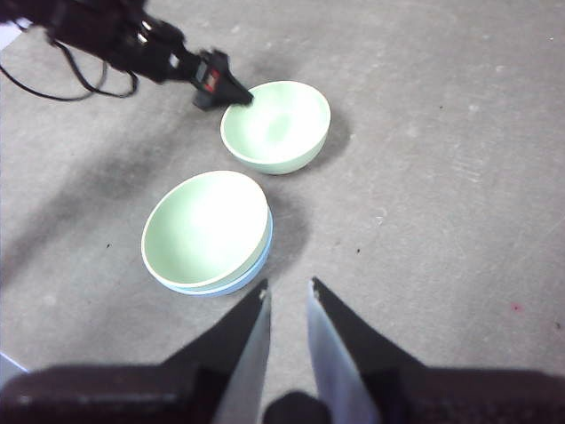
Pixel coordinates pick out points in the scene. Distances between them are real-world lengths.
How far is the spot at x=187, y=13 to the spot at x=25, y=157? A rough figure will do.
Answer:
I'd say 0.38 meters.
Any idea how far the spot at x=358, y=17 is from the spot at x=515, y=247? A rough figure will do.
Answer:
It's about 0.45 meters.
Looking at this photo, what's the depth of the spot at x=78, y=22? A rough figure will do.
Answer:
Looks like 0.37 meters.
Where along the depth axis is the spot at x=25, y=157, counting from the camera? A rough figure will do.
Answer:
Depth: 0.60 meters.
Is the spot at x=194, y=356 further away from the camera than the spot at x=358, y=17? (yes/no)
Answer:
no
What's the depth of the spot at x=512, y=204 in this frame? A rough figure will do.
Answer:
Close to 0.44 meters.
Where along the depth axis is the spot at x=187, y=13, counting from the camera? A rough figure will do.
Answer:
Depth: 0.74 meters.
